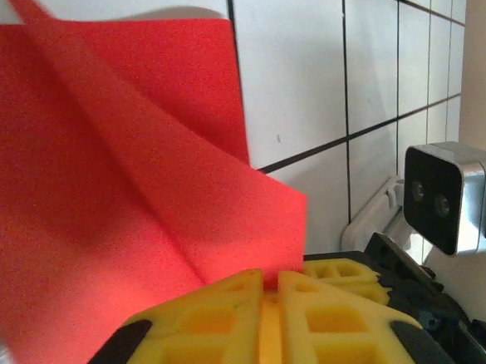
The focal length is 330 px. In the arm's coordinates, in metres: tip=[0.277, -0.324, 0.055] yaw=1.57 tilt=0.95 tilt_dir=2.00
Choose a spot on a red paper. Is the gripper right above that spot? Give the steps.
Red paper: pixel (105, 156)
Going straight down, the gripper lands at: (183, 254)
Gap right in the picture ≈ -0.024 m
Gap up in the picture ≈ 0.036 m
Picture right, in the arm's axes = (cos(yaw), sin(yaw)) = (cos(1.57), sin(1.57)) = (0.001, 1.000)
Picture up, in the arm's axes = (-sin(yaw), cos(yaw)) = (-1.000, 0.001)
Move = gap right × picture right + gap up × picture up = -0.024 × (0.001, 1.000) + 0.036 × (-1.000, 0.001) = (-0.036, -0.024) m
Goal = tip + move = (0.277, -0.324) + (-0.036, -0.024) = (0.241, -0.348) m
Distance to move = √((-0.036)² + (-0.024)²) = 0.043 m
Lined up (within 0.02 m)? 0.043 ≥ 0.02, so no
